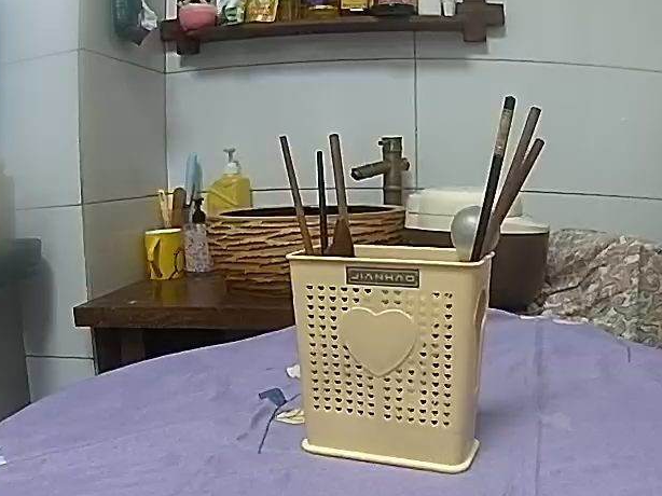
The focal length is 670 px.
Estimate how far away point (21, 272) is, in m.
1.073
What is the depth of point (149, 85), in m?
1.387
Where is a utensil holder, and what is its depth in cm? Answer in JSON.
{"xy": [391, 320], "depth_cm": 46.0}
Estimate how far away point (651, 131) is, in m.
1.333
